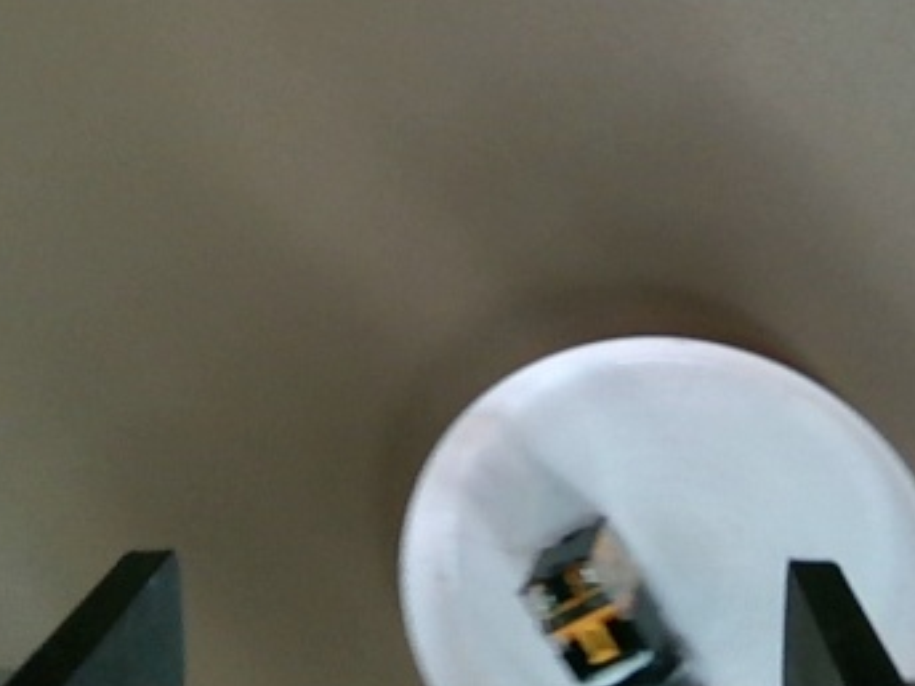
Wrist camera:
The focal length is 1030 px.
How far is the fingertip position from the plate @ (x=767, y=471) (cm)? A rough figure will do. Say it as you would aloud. twenty centimetres
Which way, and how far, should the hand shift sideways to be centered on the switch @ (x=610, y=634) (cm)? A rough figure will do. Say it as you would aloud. three centimetres right
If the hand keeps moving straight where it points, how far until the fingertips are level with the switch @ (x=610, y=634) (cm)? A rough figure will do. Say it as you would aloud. sixteen centimetres
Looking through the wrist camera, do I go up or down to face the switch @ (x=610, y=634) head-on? down
